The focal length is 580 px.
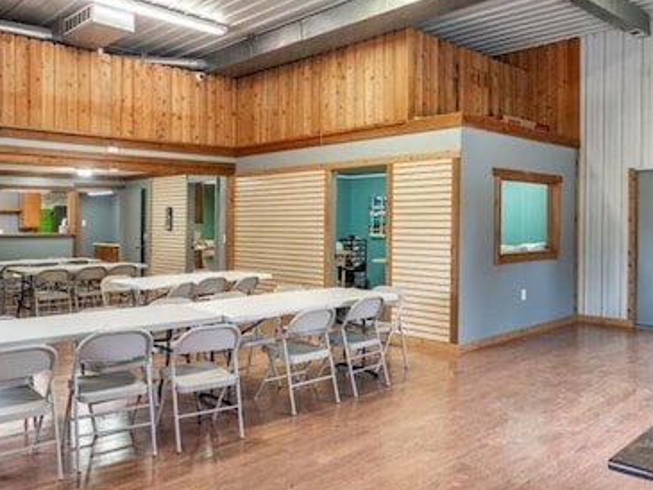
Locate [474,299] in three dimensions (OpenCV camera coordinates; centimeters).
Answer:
(171, 63, 692)

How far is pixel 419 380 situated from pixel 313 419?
4.97ft

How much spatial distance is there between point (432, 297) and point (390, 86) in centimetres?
271

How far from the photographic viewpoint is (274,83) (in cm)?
890

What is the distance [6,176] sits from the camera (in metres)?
10.7

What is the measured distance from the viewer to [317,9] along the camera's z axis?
720 cm

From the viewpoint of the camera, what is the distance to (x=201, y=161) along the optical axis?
9.11m

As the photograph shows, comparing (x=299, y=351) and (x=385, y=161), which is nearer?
(x=299, y=351)

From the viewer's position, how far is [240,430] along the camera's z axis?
4009 millimetres

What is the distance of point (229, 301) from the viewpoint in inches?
199

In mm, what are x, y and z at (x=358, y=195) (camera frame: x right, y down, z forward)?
(508, -820, 9643)

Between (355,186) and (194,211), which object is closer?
(355,186)

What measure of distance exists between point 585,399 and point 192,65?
6996 millimetres

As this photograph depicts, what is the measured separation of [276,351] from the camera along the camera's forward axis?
15.2 feet

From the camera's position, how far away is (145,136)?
8.18m

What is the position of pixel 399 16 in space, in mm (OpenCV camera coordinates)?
(825, -2625, 6689)

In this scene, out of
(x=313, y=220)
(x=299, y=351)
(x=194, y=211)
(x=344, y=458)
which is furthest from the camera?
(x=194, y=211)

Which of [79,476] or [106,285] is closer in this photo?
[79,476]

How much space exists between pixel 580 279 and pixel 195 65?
667 centimetres

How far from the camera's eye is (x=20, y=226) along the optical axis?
12.3 m

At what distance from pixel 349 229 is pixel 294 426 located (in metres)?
5.57

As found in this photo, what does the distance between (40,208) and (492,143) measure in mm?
10107

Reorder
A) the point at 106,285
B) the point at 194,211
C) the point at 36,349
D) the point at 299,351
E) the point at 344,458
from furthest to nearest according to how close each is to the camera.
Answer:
the point at 194,211 → the point at 106,285 → the point at 299,351 → the point at 344,458 → the point at 36,349
